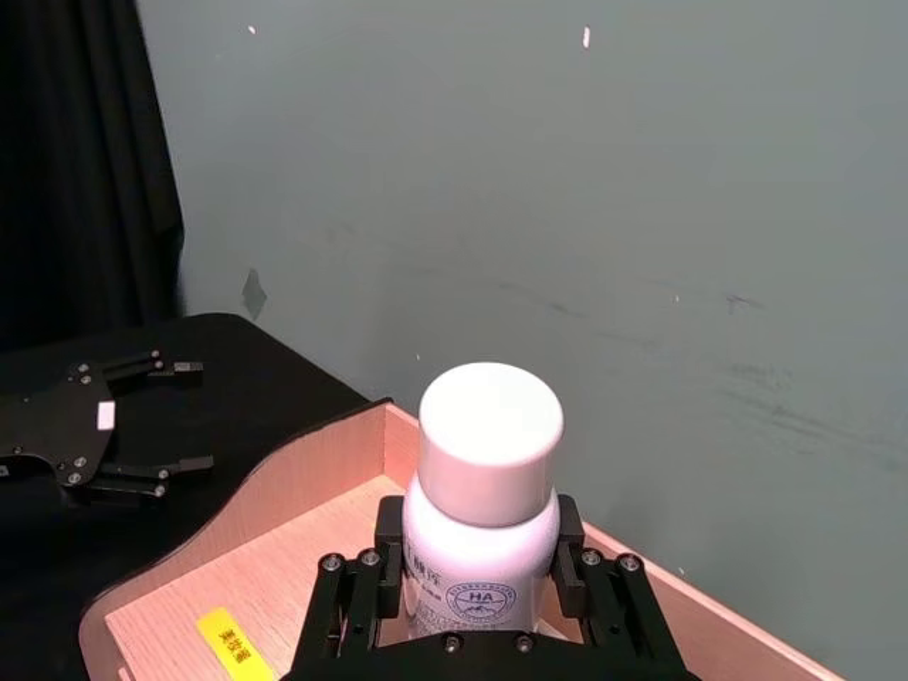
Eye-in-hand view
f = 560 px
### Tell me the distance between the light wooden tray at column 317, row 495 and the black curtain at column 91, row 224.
71.7 cm

